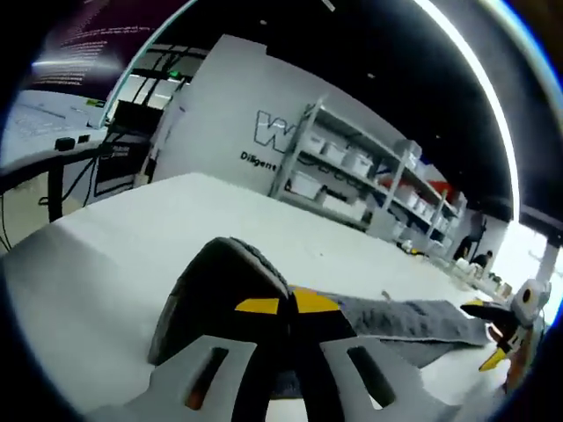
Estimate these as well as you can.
<question>I'd like the distance from the camera to pixel (271,172).
(A) 8.6 feet
(B) 54.1 feet
(C) 29.3 feet
(D) 15.9 feet</question>
<answer>(A)</answer>
<question>Any idea how far pixel (353,111) is from pixel (271,172)?
(A) 5.5 feet
(B) 9.9 feet</question>
<answer>(A)</answer>
<question>Please compare pixel (333,129) and pixel (369,77) and say which is nearer to the camera.
(A) pixel (369,77)
(B) pixel (333,129)</question>
<answer>(A)</answer>
<question>does the camera sit more than 6 feet from pixel (353,111)
(A) No
(B) Yes</question>
<answer>(B)</answer>
